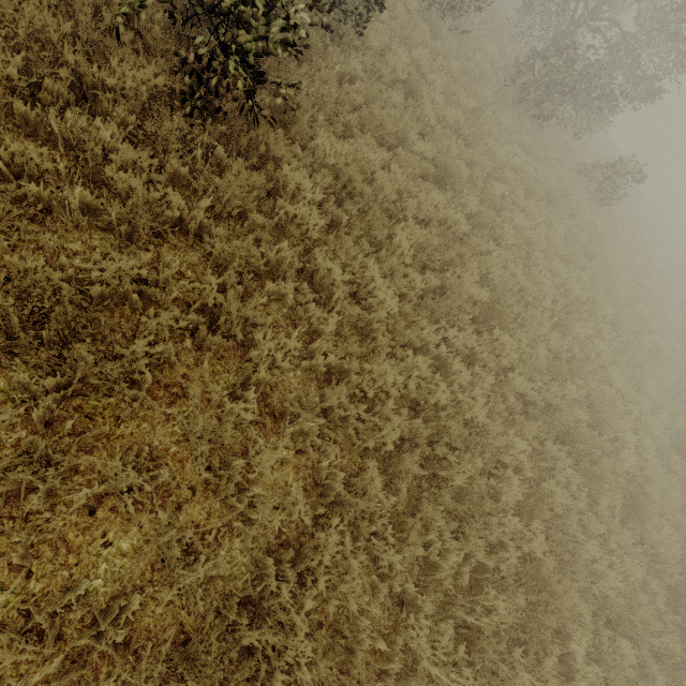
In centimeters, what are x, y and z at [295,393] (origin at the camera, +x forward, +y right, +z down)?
(412, -57, 61)

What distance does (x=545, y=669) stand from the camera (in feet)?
13.5

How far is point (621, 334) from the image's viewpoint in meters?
12.1

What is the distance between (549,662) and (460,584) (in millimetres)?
1290

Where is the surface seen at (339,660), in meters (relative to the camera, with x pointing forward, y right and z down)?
(3.35, -0.04, 3.10)

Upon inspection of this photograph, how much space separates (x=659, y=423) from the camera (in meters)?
9.41

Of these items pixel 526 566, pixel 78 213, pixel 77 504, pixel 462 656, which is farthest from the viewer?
pixel 526 566

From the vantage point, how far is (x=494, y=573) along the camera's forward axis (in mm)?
4727

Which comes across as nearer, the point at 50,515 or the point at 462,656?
the point at 50,515

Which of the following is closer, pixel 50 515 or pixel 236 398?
pixel 50 515

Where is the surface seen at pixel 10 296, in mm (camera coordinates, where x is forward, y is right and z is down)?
(2406, -2335, -327)

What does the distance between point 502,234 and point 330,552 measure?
837cm

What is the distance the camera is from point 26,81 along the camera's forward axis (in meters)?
3.63

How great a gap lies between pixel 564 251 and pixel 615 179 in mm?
8847

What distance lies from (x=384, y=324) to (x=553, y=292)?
7105 mm

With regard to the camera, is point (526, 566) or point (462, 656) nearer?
point (462, 656)

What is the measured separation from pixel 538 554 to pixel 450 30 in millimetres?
16967

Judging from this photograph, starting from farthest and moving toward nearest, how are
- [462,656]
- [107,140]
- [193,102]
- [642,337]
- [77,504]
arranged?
[642,337] > [193,102] > [462,656] > [107,140] > [77,504]

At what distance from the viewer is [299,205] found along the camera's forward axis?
182 inches

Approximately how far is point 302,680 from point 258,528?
47.1 inches

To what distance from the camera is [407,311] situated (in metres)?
5.82

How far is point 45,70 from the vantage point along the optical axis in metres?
3.47
